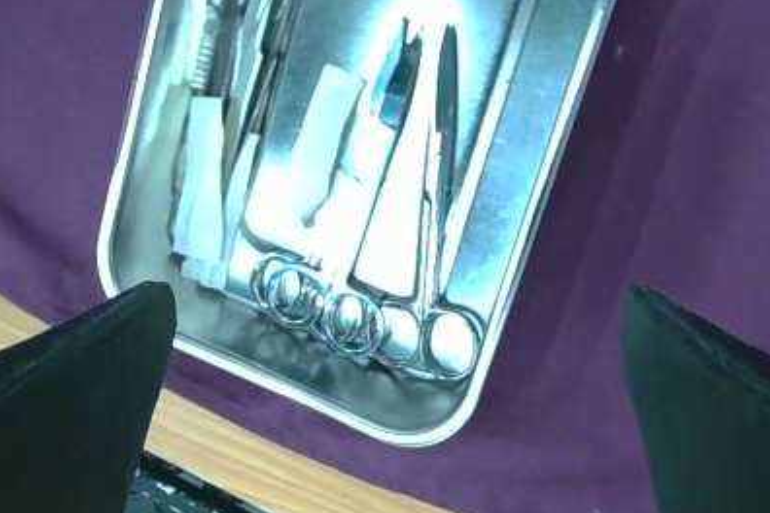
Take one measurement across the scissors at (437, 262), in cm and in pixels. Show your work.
Physical span ≈ 11.8 cm
Opposite edges: (425, 375), (458, 79)
Apparent span = sqrt((458 - 425)^2 + (375 - 79)^2) = 298 px
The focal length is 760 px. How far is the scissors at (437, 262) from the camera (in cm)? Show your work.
Depth = focal length * physical span / apparent span = 760 * 11.8 / 298 = 30.1 cm
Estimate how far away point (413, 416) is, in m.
0.28
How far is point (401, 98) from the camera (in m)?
0.29
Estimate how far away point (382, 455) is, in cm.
30.3
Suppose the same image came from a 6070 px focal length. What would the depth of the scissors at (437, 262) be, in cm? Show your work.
Depth = focal length * physical span / apparent span = 6070 * 11.8 / 298 = 240.4 cm
